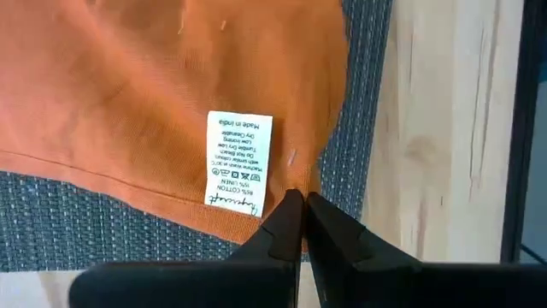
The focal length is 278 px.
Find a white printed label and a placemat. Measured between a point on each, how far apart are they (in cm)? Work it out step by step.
White printed label: pixel (238, 160), depth ≈ 15.8 cm
Placemat: pixel (77, 226), depth ≈ 18.3 cm
Offset in the image plane ≈ 12.0 cm
Depth offset = 18.3 − 15.8 = 2.5 cm
Total distance = √(offset in the image plane² + depth offset²) = √(12.0² + 2.5²) = 12.3 cm
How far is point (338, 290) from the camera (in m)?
0.065
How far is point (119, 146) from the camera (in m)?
0.160
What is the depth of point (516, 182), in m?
0.234
